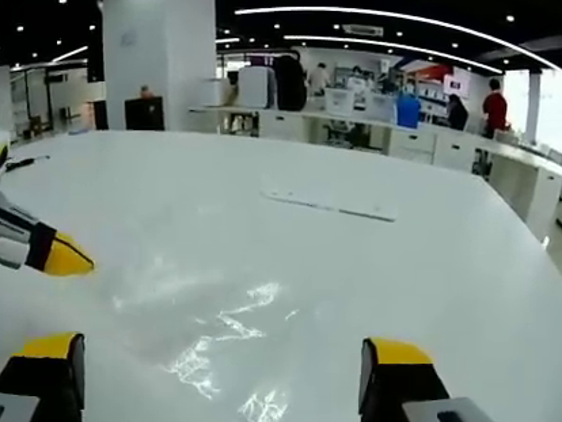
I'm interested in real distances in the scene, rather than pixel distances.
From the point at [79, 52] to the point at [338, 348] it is 20 feet.
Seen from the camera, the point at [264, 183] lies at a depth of 2 feet.
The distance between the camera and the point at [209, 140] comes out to 4 feet.
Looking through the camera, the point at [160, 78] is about 7 feet away.
